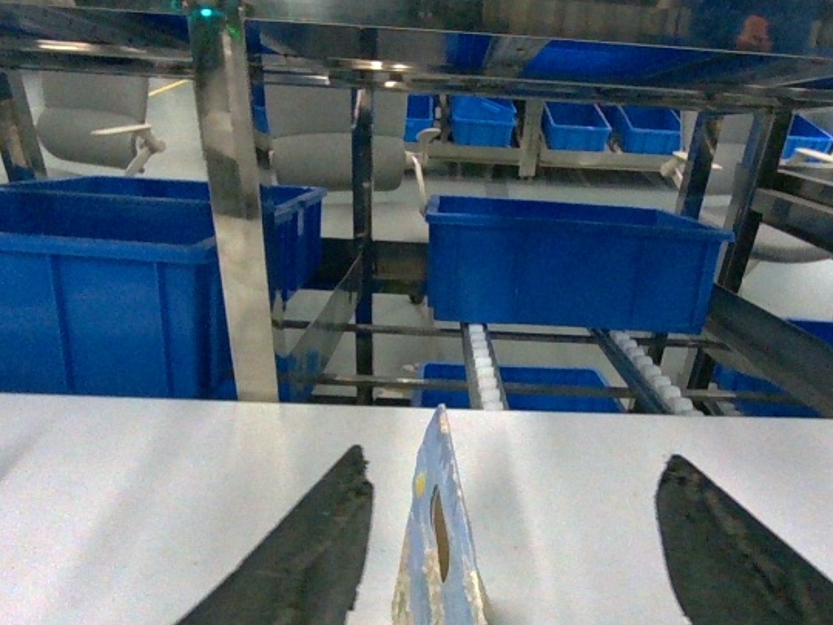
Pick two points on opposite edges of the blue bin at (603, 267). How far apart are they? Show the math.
Actual size ≈ 43.9 cm
Edge pixels: (430, 256), (713, 274)
Size in pixels = √((713 - 430)² + (274 - 256)²) = 284 px
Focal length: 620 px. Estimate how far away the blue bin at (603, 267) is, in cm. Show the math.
Distance from the camera = focal length × actual size / size in pixels = 620 × 43.9 / 284 = 95.8 cm
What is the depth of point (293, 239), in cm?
98.9
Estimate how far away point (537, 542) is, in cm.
43.0
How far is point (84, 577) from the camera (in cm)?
38.9
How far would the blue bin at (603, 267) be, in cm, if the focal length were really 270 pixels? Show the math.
Distance from the camera = focal length × actual size / size in pixels = 270 × 43.9 / 284 = 41.7 cm
